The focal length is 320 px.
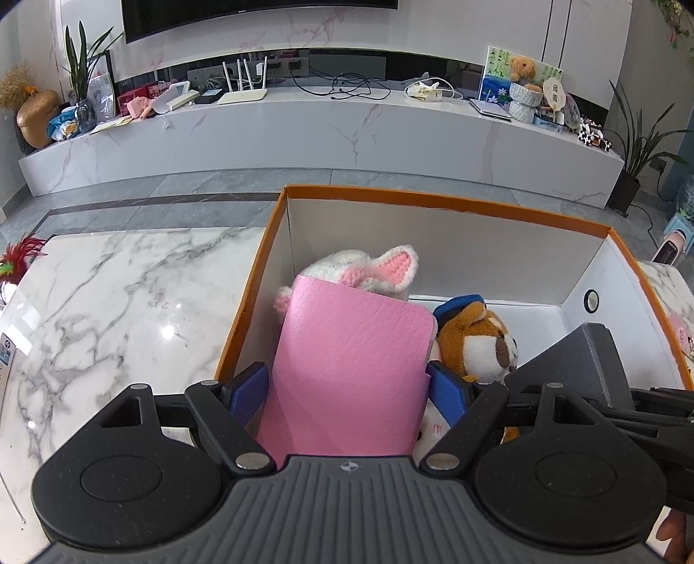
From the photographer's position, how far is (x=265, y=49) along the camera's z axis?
110.7 cm

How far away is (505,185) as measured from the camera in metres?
1.295

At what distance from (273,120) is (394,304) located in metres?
1.248

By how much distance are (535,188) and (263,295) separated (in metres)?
1.512

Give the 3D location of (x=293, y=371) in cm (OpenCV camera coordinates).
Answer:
(-2.4, 3.6, 13.7)

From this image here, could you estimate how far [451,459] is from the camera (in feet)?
0.199

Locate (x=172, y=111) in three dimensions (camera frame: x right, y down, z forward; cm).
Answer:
(-75.9, -76.7, 109.6)

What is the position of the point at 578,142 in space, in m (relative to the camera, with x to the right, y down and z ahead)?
(1.060, -0.674, 1.094)

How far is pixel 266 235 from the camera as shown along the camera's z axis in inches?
7.61

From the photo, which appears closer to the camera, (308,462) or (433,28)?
(308,462)

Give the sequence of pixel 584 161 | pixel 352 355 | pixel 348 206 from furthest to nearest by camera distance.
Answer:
pixel 584 161
pixel 348 206
pixel 352 355

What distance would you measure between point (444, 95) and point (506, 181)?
475 millimetres

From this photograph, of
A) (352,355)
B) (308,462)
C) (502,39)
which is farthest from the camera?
(502,39)

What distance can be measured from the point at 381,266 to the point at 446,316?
0.069m

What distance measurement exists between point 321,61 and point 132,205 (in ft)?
3.462

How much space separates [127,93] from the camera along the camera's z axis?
44.73 inches

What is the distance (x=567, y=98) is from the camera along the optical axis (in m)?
1.098

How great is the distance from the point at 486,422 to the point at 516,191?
149.9 centimetres

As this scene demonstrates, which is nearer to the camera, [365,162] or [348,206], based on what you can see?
[348,206]

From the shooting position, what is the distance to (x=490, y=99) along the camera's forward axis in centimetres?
120.5

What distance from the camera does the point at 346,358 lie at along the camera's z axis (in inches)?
5.30

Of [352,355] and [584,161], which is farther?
[584,161]

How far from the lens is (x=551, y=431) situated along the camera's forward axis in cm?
6.3
